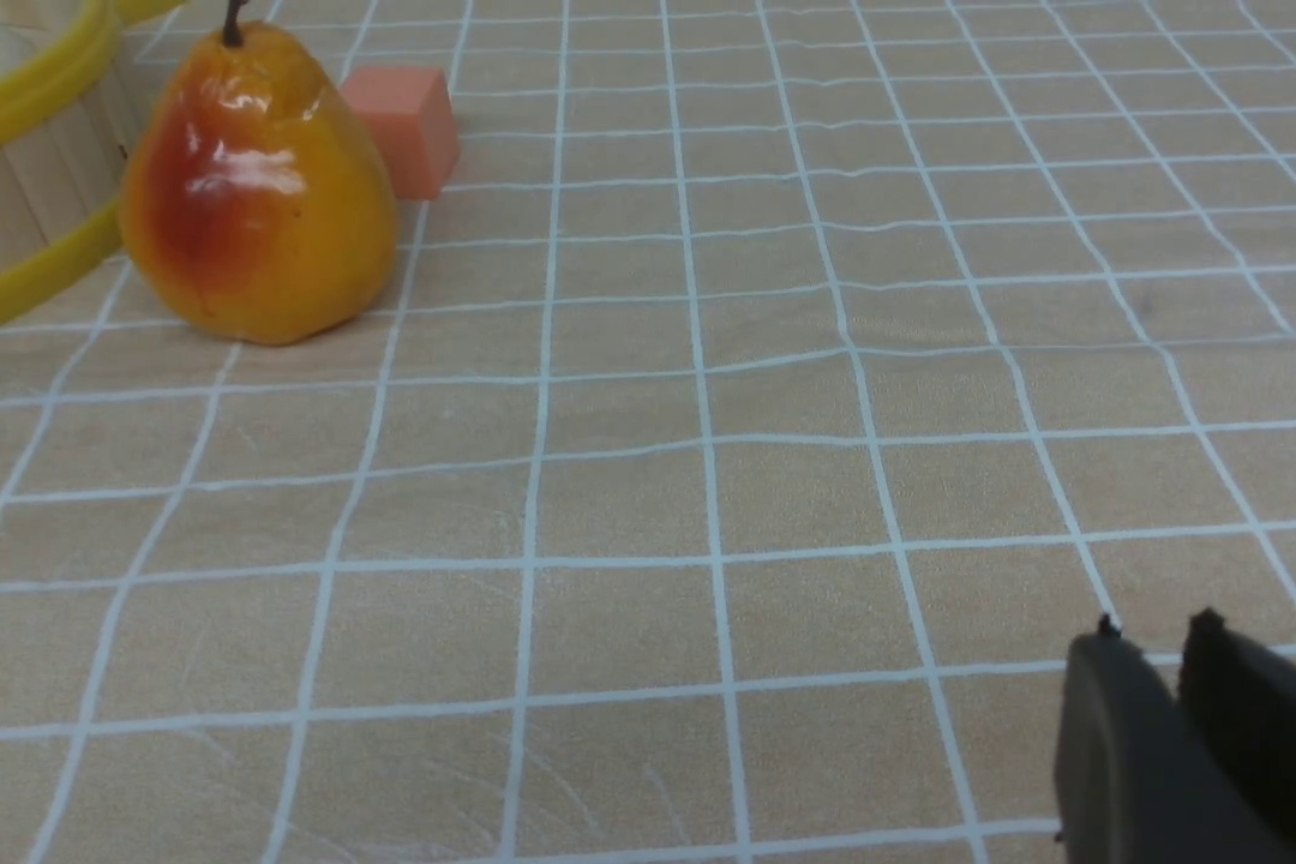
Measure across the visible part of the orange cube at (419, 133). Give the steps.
Real span ≈ 4.8 cm
Endpoints: (382, 66), (446, 182)
Span in pixels = √((446 - 382)² + (182 - 66)²) = 132 px
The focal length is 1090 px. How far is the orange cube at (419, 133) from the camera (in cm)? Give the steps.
Distance from the camera = focal length · real span / span in pixels = 1090 · 4.8 / 132 = 39.6 cm
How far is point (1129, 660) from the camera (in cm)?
10.8
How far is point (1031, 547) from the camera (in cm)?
28.7
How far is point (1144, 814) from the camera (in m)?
0.078
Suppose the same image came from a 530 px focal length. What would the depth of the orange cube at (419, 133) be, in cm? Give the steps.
Distance from the camera = focal length · real span / span in pixels = 530 · 4.8 / 132 = 19.3 cm
